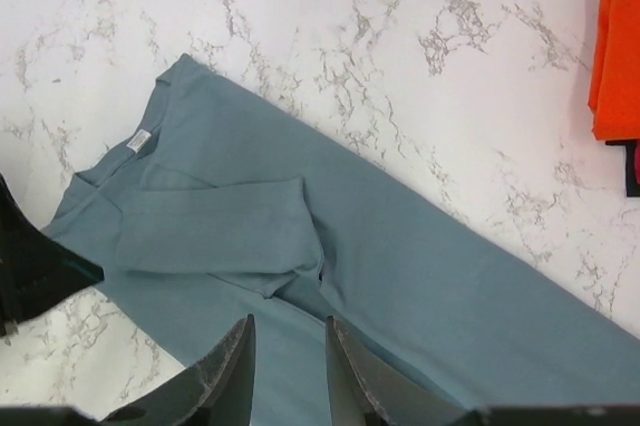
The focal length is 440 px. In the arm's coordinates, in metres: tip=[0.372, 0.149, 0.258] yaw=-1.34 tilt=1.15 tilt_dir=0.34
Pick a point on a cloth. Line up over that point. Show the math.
Cloth: pixel (231, 177)
Spot straight below the gripper: (356, 366)
Gap right in the picture ~ -0.117 m
Gap up in the picture ~ 0.188 m
Picture right, in the arm's axes = (cos(yaw), sin(yaw)) = (cos(-1.34), sin(-1.34)) = (0.229, -0.973)
Picture up, in the arm's axes = (-sin(yaw), cos(yaw)) = (0.973, 0.229)
Move = gap right * picture right + gap up * picture up = -0.117 * (0.229, -0.973) + 0.188 * (0.973, 0.229) = (0.156, 0.157) m
Goal = tip + move = (0.372, 0.149) + (0.156, 0.157) = (0.528, 0.306) m
Length of the move = sqrt(0.156**2 + 0.157**2) = 0.221 m
Lined up already (within 0.02 m)? 0.221 >= 0.02, so no
